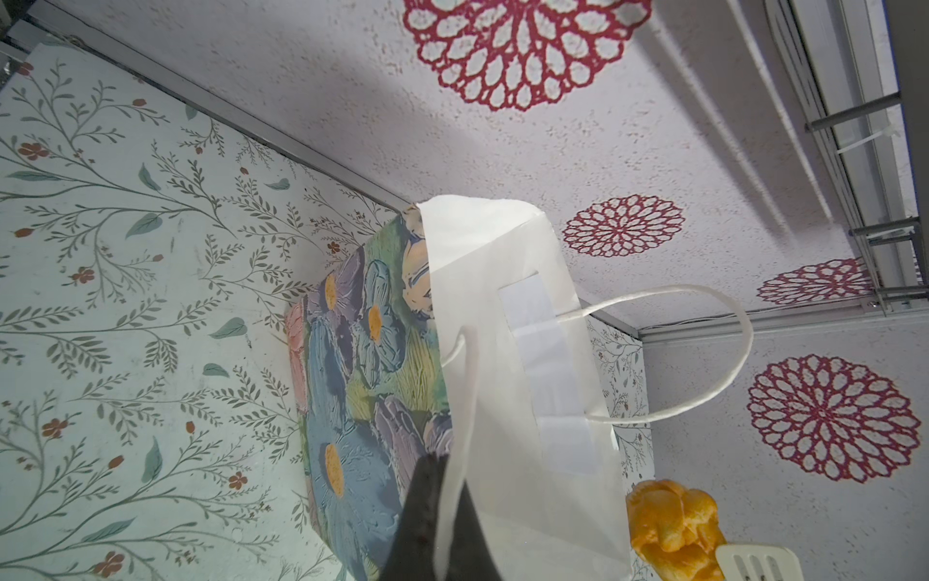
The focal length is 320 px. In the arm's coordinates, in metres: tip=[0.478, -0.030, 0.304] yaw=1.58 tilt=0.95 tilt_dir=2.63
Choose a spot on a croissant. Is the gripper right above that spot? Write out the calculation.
Croissant: at (675, 533)
Where the gripper would land: (272, 421)
Error right in the image: about 0.347 m
Error up in the image: about -0.100 m
Image right, in the arm's axes = (cos(yaw), sin(yaw)) = (cos(1.58), sin(1.58)) = (-0.009, 1.000)
Image up, in the arm's axes = (-sin(yaw), cos(yaw)) = (-1.000, -0.009)
Move = error right * image right + error up * image up = 0.347 * (-0.009, 1.000) + (-0.100) * (-1.000, -0.009) = (0.097, 0.348) m
Target = tip + move = (0.478, -0.030) + (0.097, 0.348) = (0.575, 0.318) m
Length of the move = sqrt(0.097^2 + 0.348^2) = 0.361 m
Lined up (within 0.02 m)? 0.361 >= 0.02, so no
